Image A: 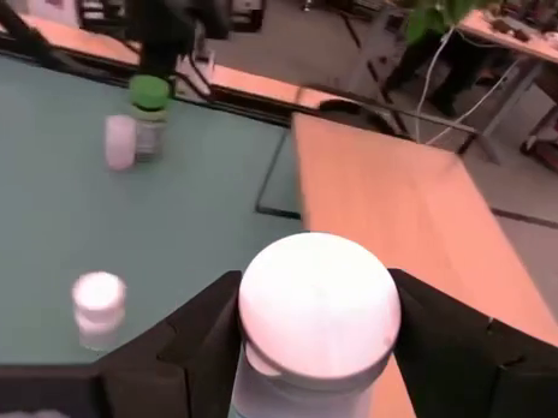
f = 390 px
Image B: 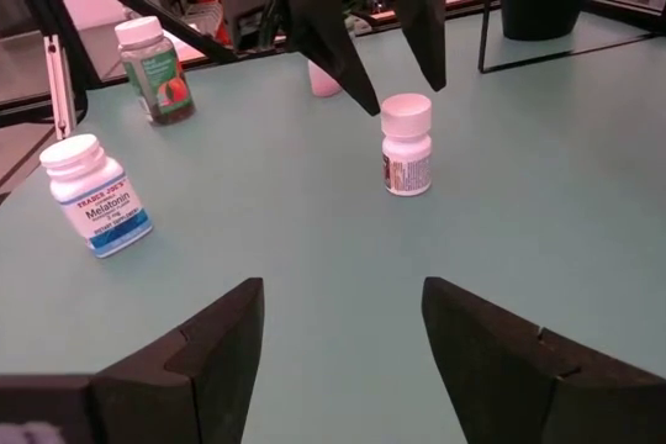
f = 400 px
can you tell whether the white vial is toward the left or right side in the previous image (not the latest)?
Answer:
left
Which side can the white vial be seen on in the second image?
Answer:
left
